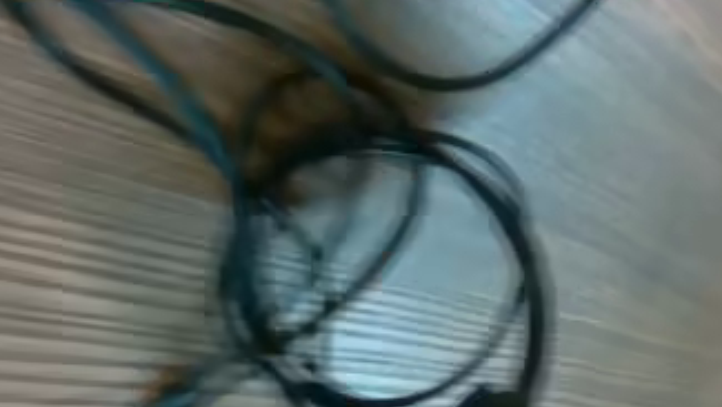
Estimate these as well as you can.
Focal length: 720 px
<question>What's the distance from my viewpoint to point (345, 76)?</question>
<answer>The camera is separated from point (345, 76) by 0.210 meters.</answer>
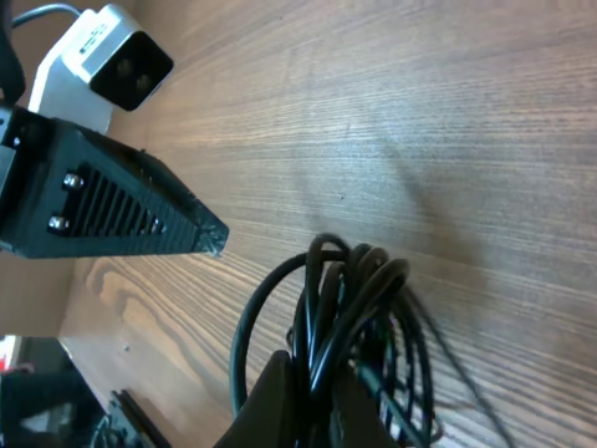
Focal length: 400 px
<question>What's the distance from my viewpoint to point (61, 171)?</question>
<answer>The camera is separated from point (61, 171) by 0.184 meters.</answer>
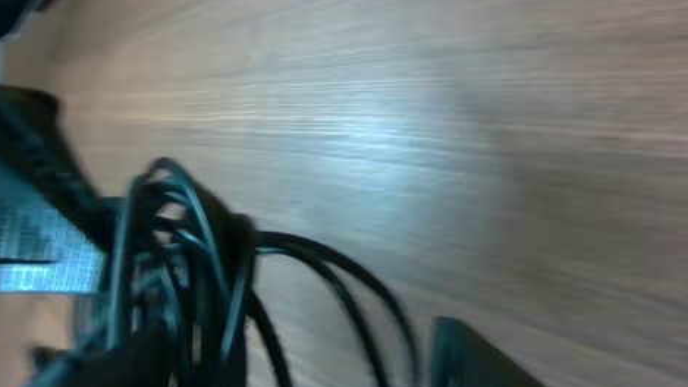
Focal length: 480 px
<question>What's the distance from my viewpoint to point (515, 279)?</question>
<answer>The camera is separated from point (515, 279) by 0.226 meters.</answer>
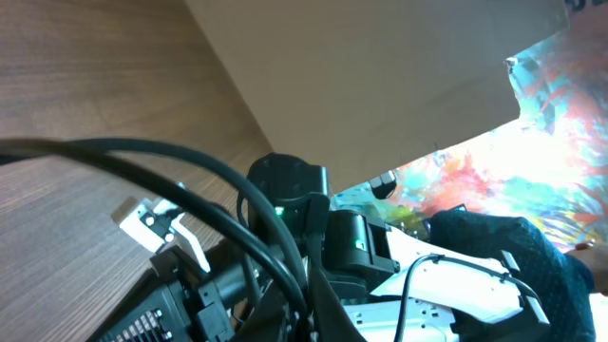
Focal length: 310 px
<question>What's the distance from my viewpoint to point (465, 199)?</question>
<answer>The camera is separated from point (465, 199) by 2.331 meters.</answer>
